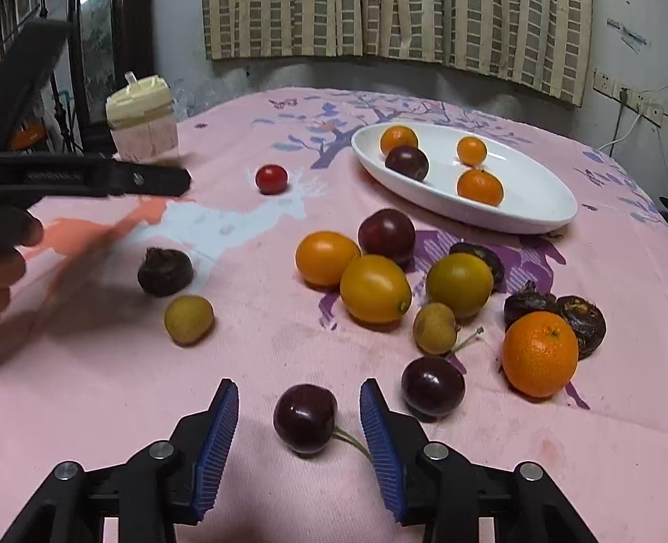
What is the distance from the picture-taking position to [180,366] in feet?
0.516

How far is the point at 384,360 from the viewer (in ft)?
0.544

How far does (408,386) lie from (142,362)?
139 mm

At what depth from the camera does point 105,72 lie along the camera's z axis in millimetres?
1158

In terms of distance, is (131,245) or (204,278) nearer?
(204,278)

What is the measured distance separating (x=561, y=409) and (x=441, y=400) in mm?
83

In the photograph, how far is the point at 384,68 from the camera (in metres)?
1.063

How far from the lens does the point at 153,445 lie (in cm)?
6.8

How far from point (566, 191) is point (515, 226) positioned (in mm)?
149

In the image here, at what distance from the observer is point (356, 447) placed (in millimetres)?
129

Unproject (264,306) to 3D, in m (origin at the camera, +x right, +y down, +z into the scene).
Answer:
(-0.041, 0.021, 0.193)

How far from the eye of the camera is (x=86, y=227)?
0.267m

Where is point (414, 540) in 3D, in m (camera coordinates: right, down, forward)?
(0.035, 0.102, 0.095)

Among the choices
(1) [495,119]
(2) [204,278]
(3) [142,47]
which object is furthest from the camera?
(3) [142,47]

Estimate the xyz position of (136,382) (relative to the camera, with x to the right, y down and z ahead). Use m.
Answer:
(-0.104, 0.057, 0.146)

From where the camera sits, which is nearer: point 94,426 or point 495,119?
point 94,426

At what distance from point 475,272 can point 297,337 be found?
0.349 feet

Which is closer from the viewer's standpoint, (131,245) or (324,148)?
(131,245)

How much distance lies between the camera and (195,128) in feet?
1.621

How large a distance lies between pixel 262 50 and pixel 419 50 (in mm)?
602

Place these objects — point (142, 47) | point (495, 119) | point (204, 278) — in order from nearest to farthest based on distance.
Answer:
point (204, 278), point (495, 119), point (142, 47)

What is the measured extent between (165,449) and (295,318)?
12.2 centimetres

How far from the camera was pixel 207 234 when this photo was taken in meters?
0.254
